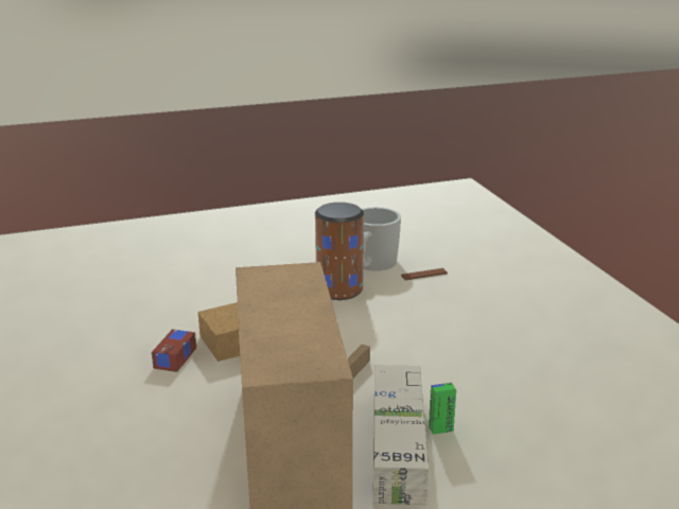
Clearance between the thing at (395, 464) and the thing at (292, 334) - 2.2 cm
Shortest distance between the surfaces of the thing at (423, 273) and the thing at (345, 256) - 6.5 cm
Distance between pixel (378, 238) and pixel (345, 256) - 10.3 cm
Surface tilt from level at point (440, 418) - 90°
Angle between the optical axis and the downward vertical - 65°
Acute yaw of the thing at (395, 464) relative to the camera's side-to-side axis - 87°
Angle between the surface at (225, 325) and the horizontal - 0°
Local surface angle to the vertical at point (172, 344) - 90°
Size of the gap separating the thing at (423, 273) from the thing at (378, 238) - 2.8 cm
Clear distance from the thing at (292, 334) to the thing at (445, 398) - 10.0 cm
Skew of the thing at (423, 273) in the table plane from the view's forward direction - 72°
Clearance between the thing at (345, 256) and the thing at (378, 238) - 0.5 cm
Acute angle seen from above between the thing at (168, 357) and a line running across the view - 75°
